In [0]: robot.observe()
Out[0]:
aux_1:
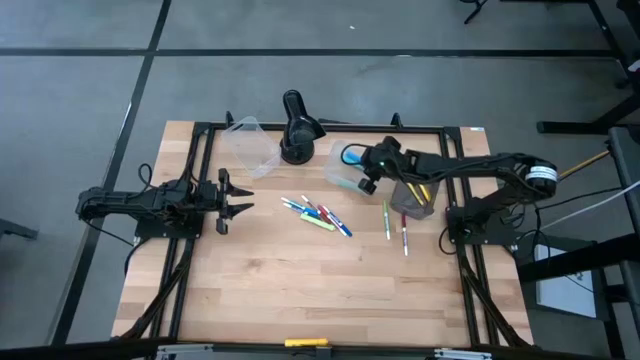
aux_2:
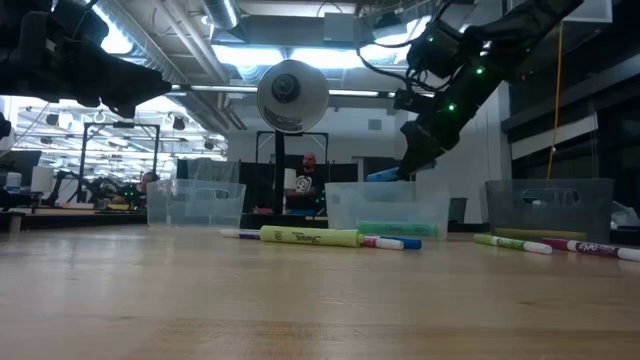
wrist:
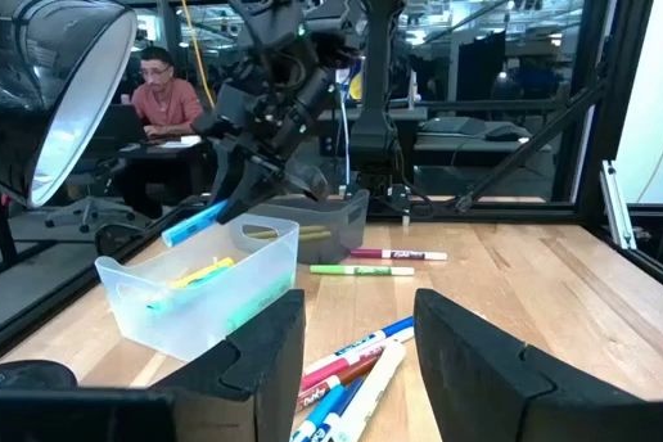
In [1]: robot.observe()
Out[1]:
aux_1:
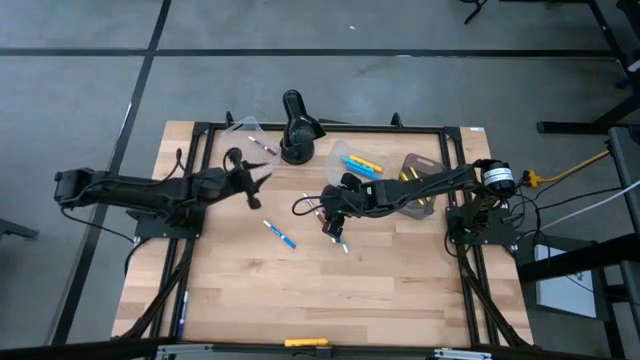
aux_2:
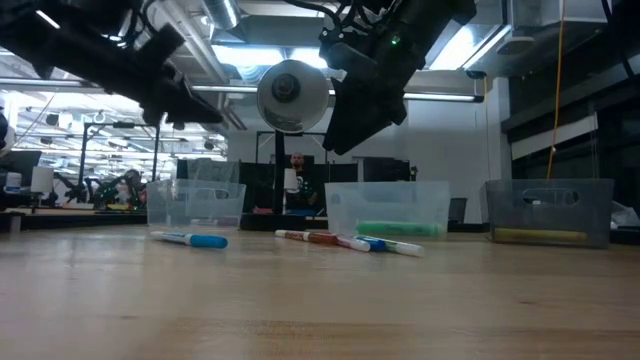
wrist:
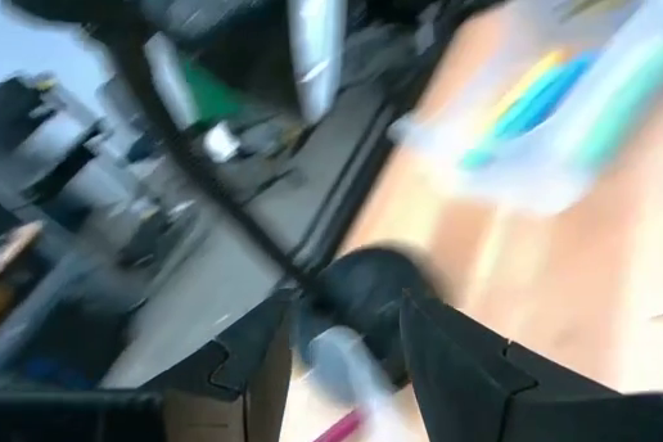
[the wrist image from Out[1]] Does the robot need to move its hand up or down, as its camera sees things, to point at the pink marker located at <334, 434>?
Down
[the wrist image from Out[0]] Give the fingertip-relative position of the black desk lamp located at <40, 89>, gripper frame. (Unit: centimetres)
Left 14.5 cm / up 5.4 cm / forward 11.8 cm
